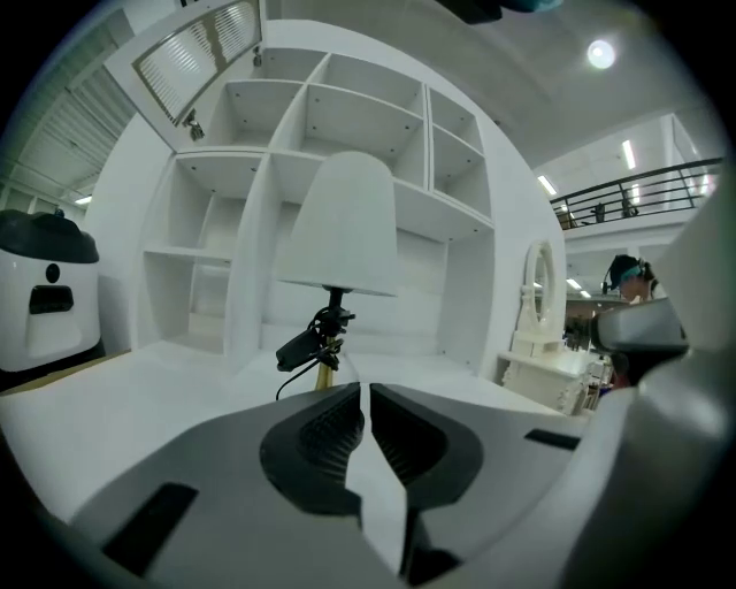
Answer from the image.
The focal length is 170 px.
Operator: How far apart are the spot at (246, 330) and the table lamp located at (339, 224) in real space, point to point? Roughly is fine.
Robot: 39 centimetres or so.
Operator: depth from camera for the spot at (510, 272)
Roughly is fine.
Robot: About 87 centimetres.
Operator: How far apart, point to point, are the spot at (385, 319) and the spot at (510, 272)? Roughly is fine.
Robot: I'd say 85 centimetres.
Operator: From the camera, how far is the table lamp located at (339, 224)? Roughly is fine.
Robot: 15 centimetres.
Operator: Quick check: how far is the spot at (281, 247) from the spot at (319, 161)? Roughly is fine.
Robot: Approximately 31 centimetres.
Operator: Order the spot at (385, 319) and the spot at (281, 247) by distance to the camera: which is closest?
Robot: The spot at (281, 247).
